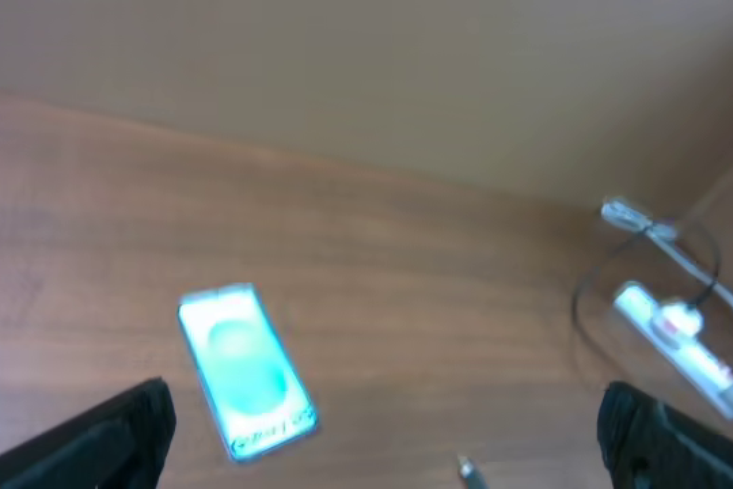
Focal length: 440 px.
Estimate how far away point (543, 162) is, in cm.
79.2
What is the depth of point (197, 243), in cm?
44.4
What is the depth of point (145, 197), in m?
0.464
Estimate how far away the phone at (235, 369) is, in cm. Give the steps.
Physical size ≈ 6.9 cm
Edges: (201, 383), (284, 350)
Size in the image = √((284 - 201)² + (383 - 350)²) = 89 px
Distance from the camera = focal length × physical size / size in the image = 440 × 6.9 / 89 = 34.1 cm
